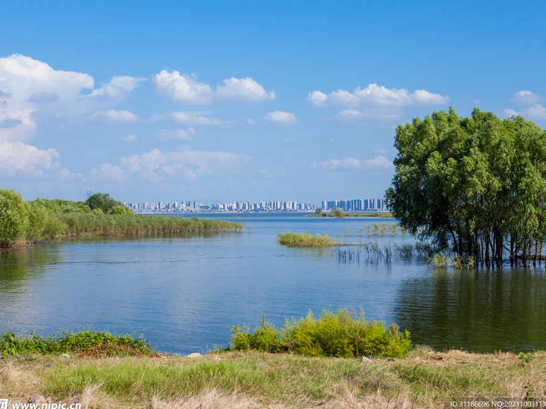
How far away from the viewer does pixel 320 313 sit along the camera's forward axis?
2278 centimetres

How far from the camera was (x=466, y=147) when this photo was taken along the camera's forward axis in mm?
37578

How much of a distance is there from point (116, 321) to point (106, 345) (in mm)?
9167

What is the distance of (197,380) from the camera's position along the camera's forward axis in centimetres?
822

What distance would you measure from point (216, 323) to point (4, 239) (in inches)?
1865

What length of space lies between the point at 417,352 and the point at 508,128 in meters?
32.8

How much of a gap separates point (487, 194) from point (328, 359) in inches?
1124

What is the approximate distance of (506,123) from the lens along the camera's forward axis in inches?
1600

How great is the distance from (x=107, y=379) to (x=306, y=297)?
1974 cm

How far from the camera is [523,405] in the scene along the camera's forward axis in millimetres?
7209

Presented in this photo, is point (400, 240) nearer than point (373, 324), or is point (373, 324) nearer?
point (373, 324)

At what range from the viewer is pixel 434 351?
1510cm

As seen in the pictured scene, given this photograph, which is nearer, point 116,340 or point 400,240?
point 116,340

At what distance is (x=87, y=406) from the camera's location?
22.7 feet

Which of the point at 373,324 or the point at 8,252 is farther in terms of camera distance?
the point at 8,252

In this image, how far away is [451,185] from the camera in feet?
115

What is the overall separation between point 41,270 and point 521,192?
128 feet

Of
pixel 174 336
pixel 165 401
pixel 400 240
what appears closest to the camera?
pixel 165 401

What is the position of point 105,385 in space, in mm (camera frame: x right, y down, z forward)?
(-2846, 3077, 7884)

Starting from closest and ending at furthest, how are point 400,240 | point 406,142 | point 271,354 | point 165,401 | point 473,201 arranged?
point 165,401, point 271,354, point 473,201, point 406,142, point 400,240

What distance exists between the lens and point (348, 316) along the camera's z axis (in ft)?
46.5

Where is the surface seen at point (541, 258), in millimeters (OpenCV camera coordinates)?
(23923, 4860, 41487)

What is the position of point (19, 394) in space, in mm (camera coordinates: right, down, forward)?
(-4109, 3085, 7507)
